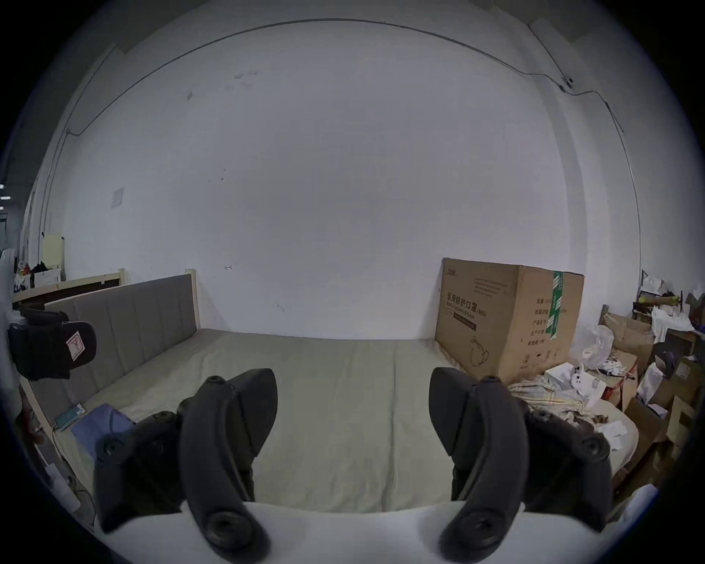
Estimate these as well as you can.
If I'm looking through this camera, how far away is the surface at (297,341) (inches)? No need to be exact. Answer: 43 in.
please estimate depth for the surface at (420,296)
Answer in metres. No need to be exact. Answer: 1.17 m.
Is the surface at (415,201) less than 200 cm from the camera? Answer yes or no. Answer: Yes.
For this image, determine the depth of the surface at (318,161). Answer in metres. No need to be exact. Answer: 1.03 m.
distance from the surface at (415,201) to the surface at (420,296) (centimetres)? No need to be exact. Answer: 55 cm.
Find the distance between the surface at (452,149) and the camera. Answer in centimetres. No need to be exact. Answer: 102 cm.
